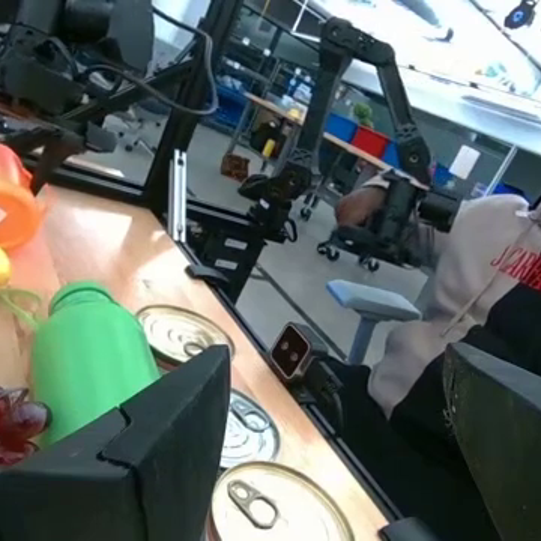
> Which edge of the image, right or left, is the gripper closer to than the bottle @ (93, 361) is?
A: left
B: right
B
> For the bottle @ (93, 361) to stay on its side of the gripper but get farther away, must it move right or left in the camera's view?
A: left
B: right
A
